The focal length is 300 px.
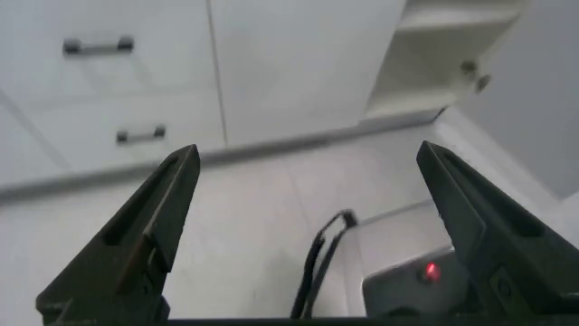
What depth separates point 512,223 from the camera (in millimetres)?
78

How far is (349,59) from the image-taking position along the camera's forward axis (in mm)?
675

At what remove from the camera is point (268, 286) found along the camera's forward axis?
27.60 inches

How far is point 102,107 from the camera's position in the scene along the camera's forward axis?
1.926 feet

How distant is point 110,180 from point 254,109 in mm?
457

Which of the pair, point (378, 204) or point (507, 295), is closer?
point (507, 295)

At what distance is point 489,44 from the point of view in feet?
2.673

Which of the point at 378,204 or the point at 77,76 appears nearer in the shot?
the point at 77,76

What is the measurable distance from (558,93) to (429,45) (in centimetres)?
40.7

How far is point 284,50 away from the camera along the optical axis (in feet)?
1.990

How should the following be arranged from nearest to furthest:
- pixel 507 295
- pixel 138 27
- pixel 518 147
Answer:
pixel 507 295, pixel 138 27, pixel 518 147

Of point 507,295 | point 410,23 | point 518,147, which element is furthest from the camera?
point 518,147

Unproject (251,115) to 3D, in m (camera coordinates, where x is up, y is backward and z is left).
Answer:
(0.122, -0.726, 0.085)

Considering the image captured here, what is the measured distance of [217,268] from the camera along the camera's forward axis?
71.5 cm

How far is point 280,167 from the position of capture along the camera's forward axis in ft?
2.943

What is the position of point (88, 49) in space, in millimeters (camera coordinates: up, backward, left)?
(193, -492, 331)

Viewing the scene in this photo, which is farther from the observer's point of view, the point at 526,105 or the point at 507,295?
the point at 526,105

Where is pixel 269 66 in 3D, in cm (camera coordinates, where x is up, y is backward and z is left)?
(20.8, -62.6, 3.7)

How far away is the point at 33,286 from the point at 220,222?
42.4 cm

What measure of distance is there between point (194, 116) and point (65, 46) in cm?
25.9

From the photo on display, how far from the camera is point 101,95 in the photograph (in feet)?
1.862

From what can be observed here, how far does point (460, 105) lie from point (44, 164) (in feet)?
3.800

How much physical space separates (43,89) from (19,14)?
0.135 meters
